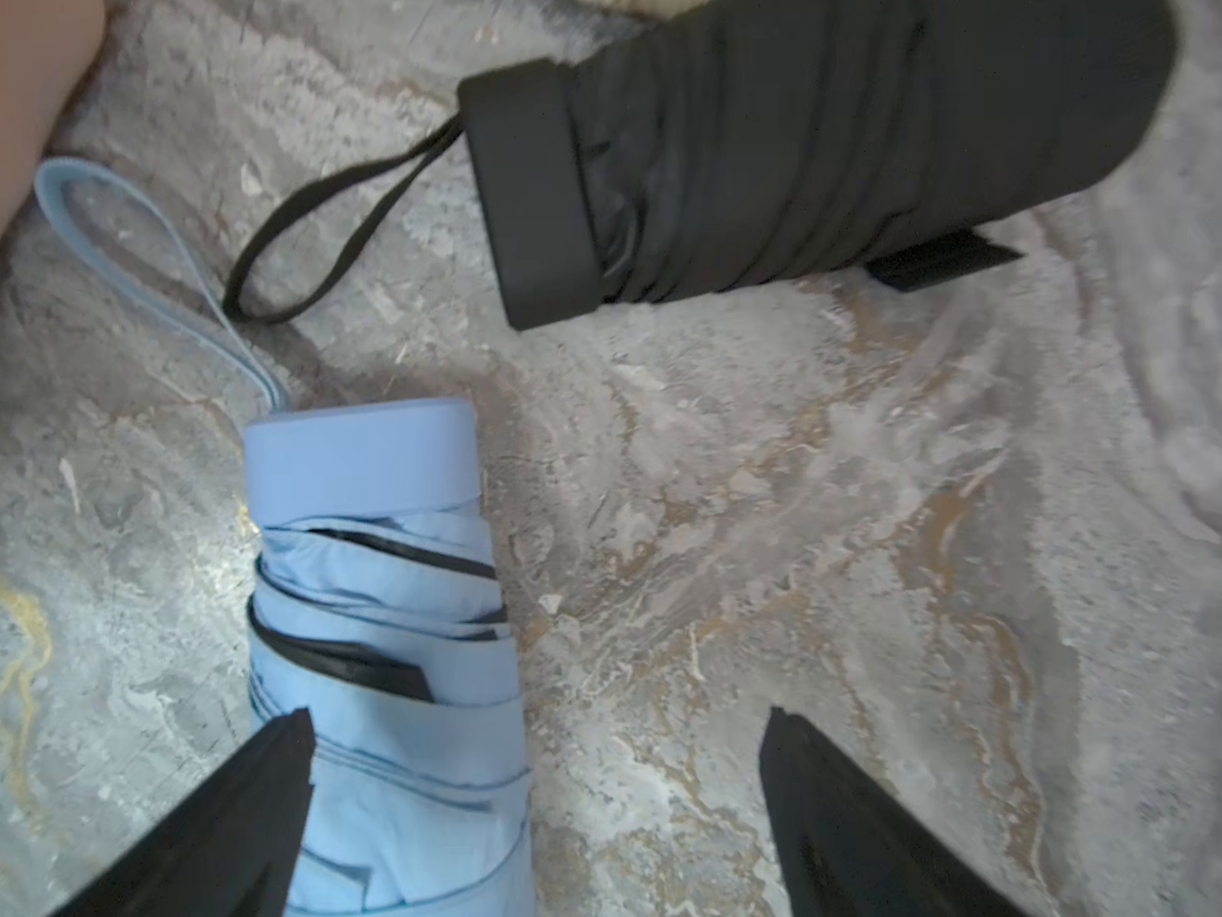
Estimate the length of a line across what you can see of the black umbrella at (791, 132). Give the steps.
Physical size ≈ 20.3 cm
Endpoints: (314, 182), (1159, 95)
Apparent size = √((1159 − 314)² + (182 − 95)²) = 849 px
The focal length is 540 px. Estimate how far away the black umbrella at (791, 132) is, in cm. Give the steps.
Distance from the camera = focal length × physical size ÷ apparent size = 540 × 20.3 ÷ 849 = 12.9 cm
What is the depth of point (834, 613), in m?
0.161
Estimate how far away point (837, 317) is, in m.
0.155
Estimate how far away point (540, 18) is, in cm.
14.2
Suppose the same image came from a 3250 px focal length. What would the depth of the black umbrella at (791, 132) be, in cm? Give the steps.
Distance from the camera = focal length × physical size ÷ apparent size = 3250 × 20.3 ÷ 849 = 77.7 cm
